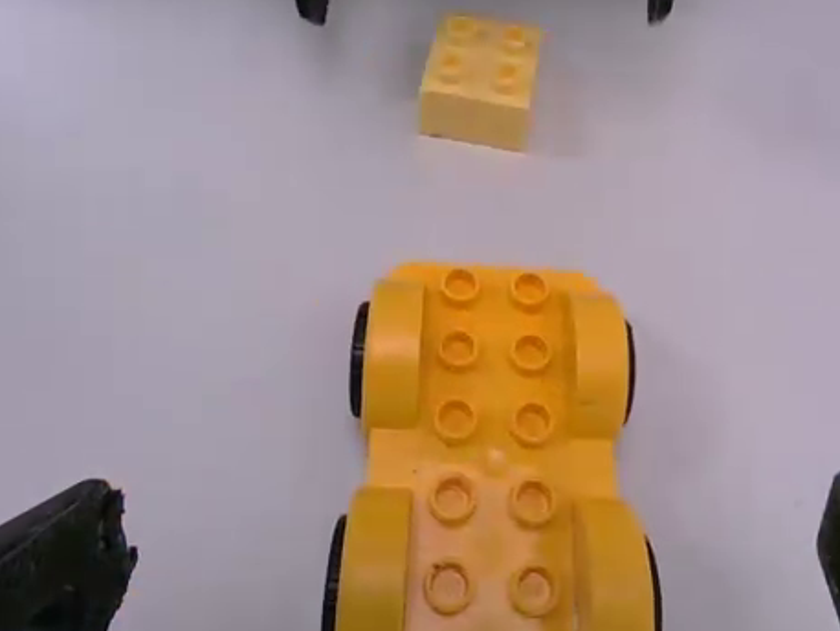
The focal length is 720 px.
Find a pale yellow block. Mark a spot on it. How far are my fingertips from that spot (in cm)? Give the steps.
Where the fingertips would meet: at (473, 519), depth ≈ 9.5 cm
Pale yellow block: at (485, 63), depth ≈ 21.3 cm
Ahead = object depth - fingertip depth = 21.3 - 9.5 = 11.8 cm
Right of the fingertips ≈ 0.4 cm
Down from the fingertips ≈ -9.2 cm
Straight-line distance = sqrt(ahead^2 + right^2 + down^2) = sqrt(11.8^2 + 0.4^2 + (-9.2)^2) = 15.0 cm
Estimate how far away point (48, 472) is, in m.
0.160
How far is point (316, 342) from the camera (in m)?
0.182
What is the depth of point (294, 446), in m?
0.167
